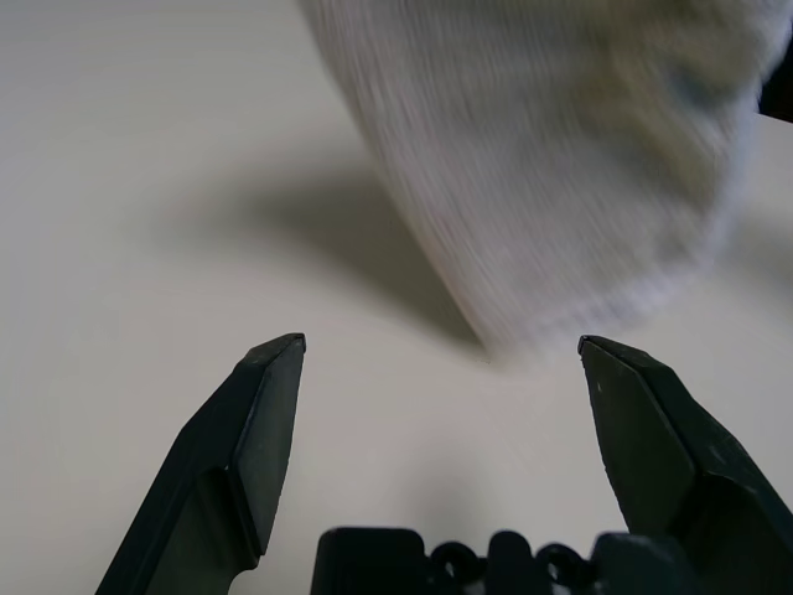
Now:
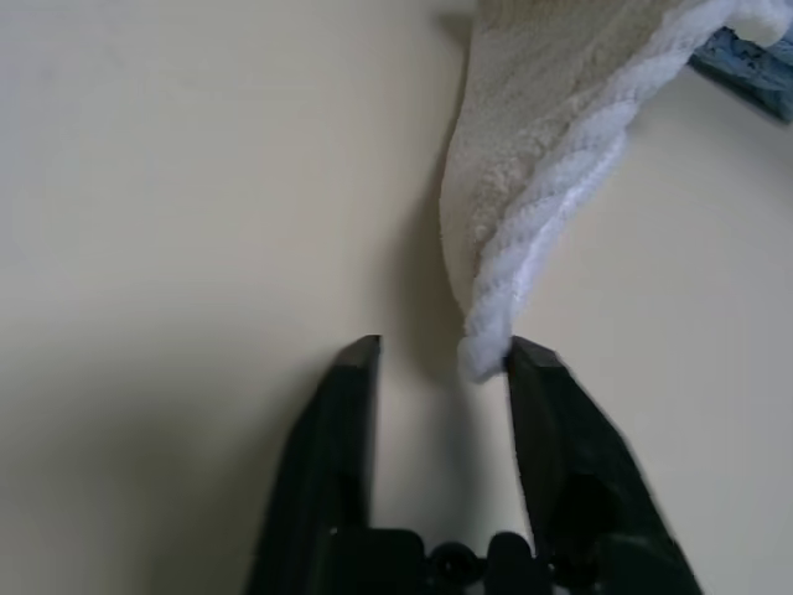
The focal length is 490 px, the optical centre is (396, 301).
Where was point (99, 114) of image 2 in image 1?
[168, 281]
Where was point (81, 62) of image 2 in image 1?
[148, 255]
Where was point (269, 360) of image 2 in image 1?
[302, 390]
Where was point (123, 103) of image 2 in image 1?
[179, 272]
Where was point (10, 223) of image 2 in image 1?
[139, 352]
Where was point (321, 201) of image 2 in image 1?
[311, 299]
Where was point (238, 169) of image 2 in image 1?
[256, 292]
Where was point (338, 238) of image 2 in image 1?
[326, 317]
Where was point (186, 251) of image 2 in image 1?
[239, 344]
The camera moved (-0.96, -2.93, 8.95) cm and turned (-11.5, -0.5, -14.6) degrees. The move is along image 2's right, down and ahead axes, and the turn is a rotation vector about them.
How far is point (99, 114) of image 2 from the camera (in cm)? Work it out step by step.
In image 1: (168, 281)
Lens distortion: small
Without the rotation = (168, 281) rotated by (11.5, 0.5, 14.6) degrees = (190, 122)
Shift in x = 190 - 99 = 91 px
Pixels from centre = 190 - 396 = -206 px
Depth = (focal length · move right - pixels from centre · move ahead) / shift = (490 · (-0.96) - (-206) · 8.95) / 91 = (-470.4 - (-1843.7)) / 91 = 1373.3 / 91 = 15.1 cm
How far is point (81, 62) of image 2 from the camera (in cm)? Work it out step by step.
In image 1: (148, 255)
Lens distortion: small
Without the rotation = (148, 255) rotated by (11.5, 0.5, 14.6) degrees = (174, 89)
Shift in x = 174 - 81 = 93 px
Pixels from centre = 174 - 396 = -222 px
Depth = (focal length · move right - pixels from centre · move ahead) / shift = (490 · (-0.96) - (-222) · 8.95) / 93 = (-470.4 - (-1986.9)) / 93 = 1516.5 / 93 = 16.3 cm
